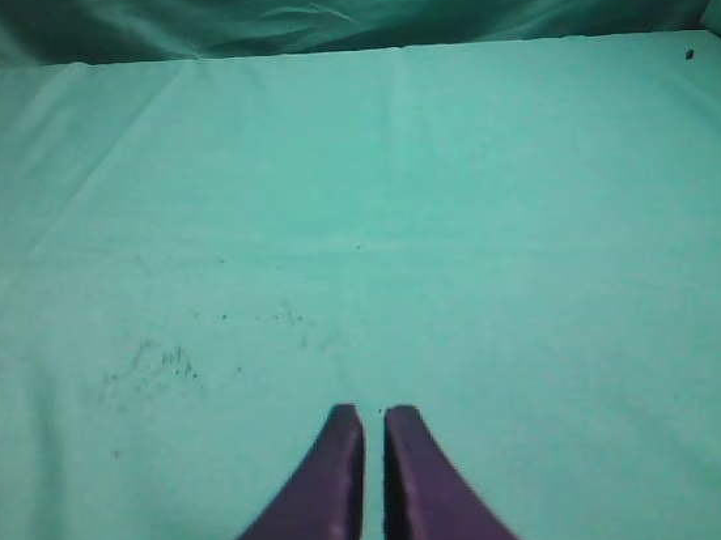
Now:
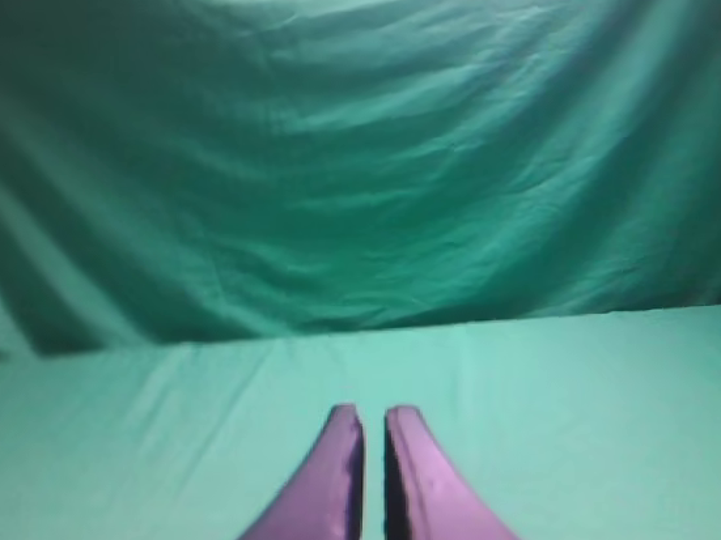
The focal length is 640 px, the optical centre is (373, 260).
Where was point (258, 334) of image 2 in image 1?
[164, 54]
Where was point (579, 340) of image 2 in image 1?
[528, 62]
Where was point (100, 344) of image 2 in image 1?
out of view
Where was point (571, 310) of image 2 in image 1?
[523, 34]
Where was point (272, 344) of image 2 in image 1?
[180, 63]
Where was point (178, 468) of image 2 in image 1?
[65, 179]
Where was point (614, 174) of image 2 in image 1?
out of view
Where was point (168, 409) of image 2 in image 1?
[55, 125]
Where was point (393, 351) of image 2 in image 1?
[319, 71]
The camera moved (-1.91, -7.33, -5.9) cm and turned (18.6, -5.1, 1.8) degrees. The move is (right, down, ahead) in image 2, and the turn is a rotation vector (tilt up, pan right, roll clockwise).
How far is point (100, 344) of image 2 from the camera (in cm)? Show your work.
Match in image 1: out of view, so can't triangulate
Depth: about 85.8 cm
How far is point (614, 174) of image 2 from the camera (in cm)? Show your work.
Match in image 1: out of view, so can't triangulate
Depth: about 67.7 cm
